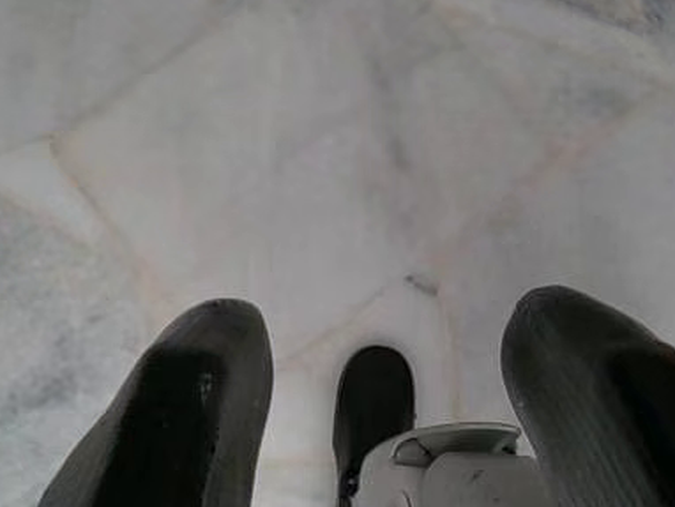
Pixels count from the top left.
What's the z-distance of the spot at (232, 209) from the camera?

I'd estimate 68.2 cm.

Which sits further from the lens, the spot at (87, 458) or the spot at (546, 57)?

The spot at (546, 57) is further.

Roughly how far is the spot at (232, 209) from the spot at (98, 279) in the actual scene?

Straight line: 14.2 cm.

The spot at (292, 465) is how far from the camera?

It's about 64.4 cm away.

